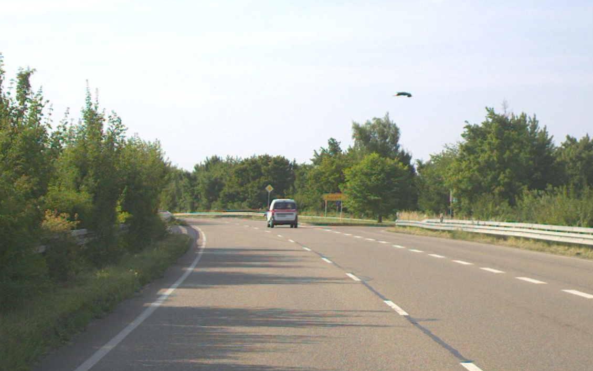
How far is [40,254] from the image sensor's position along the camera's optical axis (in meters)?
22.7

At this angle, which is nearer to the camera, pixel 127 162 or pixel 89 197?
pixel 89 197

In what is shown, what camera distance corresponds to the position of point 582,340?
69.8 ft

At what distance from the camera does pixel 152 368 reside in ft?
56.3

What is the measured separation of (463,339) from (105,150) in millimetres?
17188

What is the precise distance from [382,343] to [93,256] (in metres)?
11.4

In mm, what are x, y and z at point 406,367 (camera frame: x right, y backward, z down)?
(1077, -17536, 1762)

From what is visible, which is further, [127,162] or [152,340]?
[127,162]

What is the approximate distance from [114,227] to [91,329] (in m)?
15.5

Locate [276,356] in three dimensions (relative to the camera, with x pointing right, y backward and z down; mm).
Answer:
(-202, -18574, 1750)

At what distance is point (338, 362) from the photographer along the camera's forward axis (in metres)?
17.8

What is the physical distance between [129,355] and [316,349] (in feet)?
7.05

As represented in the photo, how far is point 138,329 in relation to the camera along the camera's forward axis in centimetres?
2230

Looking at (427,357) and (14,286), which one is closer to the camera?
(427,357)

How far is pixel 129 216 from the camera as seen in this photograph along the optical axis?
40.9m

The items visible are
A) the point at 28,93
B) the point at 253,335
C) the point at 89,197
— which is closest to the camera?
the point at 253,335

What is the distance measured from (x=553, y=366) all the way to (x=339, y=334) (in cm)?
452

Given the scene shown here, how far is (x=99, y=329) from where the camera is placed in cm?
2198

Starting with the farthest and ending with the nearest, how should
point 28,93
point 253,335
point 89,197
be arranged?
point 89,197 → point 28,93 → point 253,335

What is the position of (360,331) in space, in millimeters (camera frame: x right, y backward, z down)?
(796, -22415, 1803)

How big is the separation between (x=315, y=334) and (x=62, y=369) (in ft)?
17.6

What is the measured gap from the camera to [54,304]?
23858 mm

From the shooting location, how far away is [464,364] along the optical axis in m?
17.8
